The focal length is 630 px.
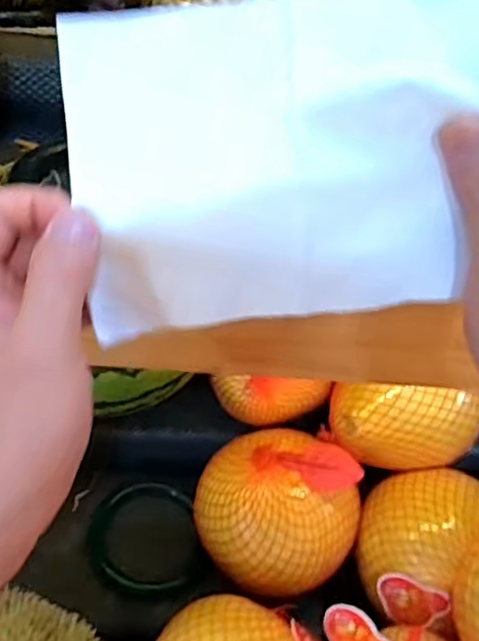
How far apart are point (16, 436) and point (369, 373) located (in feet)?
1.02

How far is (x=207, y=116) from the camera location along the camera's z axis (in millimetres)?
237

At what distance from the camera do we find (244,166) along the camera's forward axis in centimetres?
24.1

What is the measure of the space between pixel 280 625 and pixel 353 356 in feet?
0.93

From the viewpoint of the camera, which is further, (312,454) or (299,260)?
(312,454)

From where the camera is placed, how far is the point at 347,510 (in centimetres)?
71.0

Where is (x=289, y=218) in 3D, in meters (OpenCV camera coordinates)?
(0.020, -0.041, 0.249)

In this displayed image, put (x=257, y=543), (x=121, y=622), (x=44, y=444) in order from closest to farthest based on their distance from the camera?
(x=44, y=444) < (x=257, y=543) < (x=121, y=622)

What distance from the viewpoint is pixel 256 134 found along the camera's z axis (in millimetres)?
236

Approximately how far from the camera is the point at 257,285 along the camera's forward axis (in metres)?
0.26

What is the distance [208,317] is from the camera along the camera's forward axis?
269 mm

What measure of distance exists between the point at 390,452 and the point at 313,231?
52.0cm

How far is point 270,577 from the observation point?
26.30 inches

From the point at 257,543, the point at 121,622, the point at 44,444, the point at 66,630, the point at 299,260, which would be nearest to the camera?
the point at 44,444

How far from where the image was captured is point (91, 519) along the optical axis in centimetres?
78.8

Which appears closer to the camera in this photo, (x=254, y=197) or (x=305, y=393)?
(x=254, y=197)

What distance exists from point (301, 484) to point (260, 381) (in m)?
0.12

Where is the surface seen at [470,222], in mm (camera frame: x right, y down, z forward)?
(87, -37, 242)

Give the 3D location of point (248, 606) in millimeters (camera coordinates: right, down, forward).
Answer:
(7, 259, 607)

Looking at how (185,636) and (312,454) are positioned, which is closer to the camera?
(185,636)

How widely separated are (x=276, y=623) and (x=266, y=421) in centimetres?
21.4

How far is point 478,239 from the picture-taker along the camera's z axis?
9.51 inches
